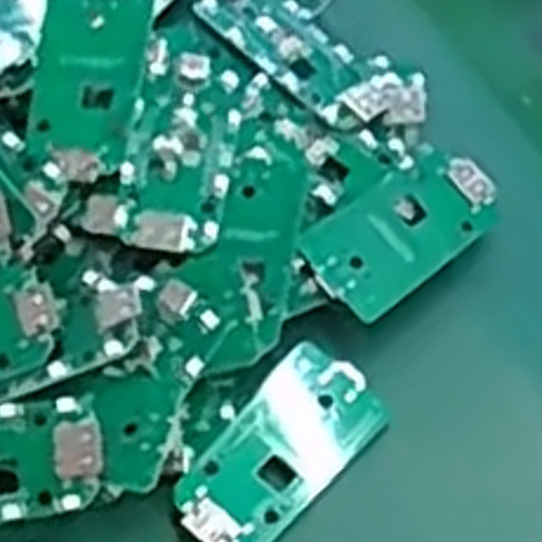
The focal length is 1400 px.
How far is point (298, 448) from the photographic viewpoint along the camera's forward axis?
374 mm

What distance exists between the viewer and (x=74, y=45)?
16.50 inches

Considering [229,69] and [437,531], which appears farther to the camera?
[229,69]

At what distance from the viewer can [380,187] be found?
1.358ft

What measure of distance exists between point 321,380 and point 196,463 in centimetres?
4.3

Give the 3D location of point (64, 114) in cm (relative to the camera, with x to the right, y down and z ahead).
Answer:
(-5.7, -4.4, 40.8)

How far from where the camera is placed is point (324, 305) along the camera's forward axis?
39.3cm

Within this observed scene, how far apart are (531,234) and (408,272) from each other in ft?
0.151

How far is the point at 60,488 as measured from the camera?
35.4 cm

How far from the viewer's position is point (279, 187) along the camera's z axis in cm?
40.7

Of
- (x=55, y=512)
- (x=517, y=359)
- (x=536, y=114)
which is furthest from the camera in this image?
(x=536, y=114)

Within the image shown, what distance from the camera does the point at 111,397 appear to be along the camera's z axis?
36.9 centimetres

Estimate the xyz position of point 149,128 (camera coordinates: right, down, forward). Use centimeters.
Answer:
(-3.4, -4.0, 41.0)

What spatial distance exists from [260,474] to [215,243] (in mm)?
67

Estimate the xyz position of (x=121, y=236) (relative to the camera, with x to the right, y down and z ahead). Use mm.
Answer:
(-41, -9, 395)

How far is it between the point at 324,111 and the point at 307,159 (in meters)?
0.019

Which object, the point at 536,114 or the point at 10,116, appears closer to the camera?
the point at 10,116

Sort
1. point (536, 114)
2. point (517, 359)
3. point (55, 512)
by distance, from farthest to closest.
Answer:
point (536, 114), point (517, 359), point (55, 512)

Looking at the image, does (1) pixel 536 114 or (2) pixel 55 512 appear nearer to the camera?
(2) pixel 55 512

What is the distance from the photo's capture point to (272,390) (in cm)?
38.1

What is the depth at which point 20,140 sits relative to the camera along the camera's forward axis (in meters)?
0.408

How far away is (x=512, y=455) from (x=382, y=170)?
95mm

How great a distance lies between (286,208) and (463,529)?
0.104 metres
